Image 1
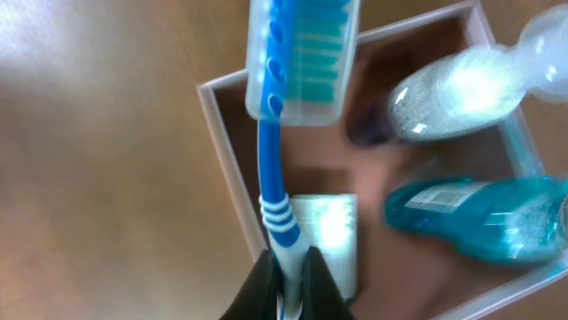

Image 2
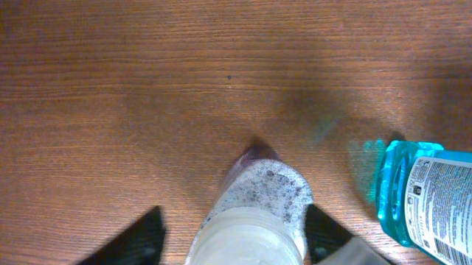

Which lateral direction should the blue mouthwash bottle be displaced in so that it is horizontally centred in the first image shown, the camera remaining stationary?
Left
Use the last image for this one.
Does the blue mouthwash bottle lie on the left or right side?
Right
